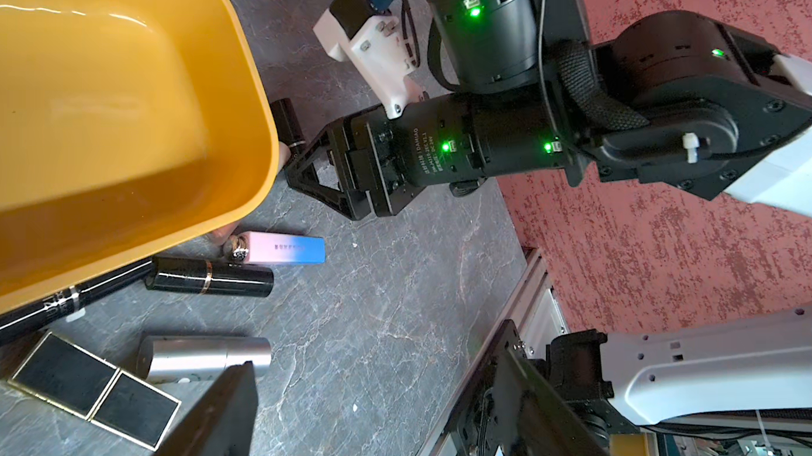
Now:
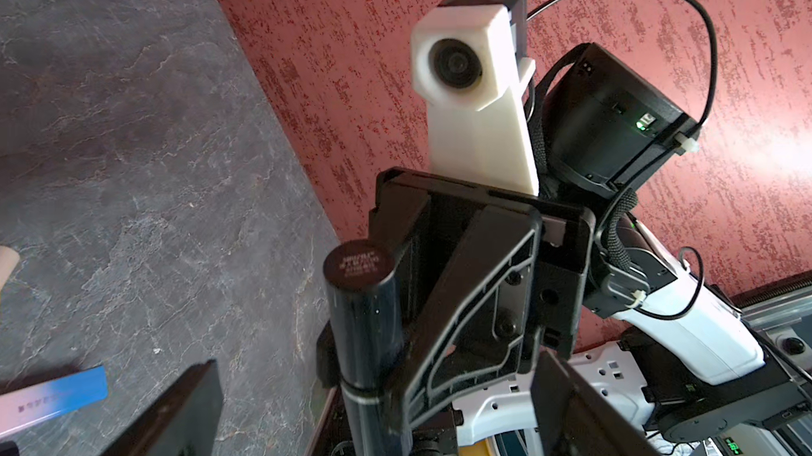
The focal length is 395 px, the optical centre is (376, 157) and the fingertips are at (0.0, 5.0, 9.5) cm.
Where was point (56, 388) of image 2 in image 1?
[295, 241]
